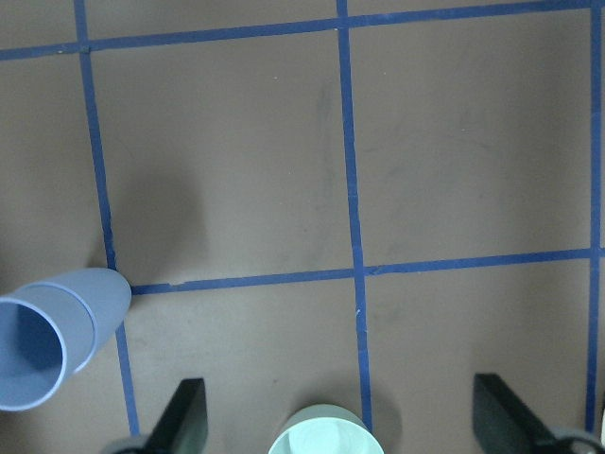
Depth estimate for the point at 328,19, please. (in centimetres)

That's 40.3 centimetres.

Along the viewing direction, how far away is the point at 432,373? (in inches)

Roughly 17.8 inches from the viewpoint.

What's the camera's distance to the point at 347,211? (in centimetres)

Somewhere near 42.9 centimetres.

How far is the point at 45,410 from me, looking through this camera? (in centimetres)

Approximately 45.7 centimetres.

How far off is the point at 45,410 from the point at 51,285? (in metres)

Around 0.208 metres.

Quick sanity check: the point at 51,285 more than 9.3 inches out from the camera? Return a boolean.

true

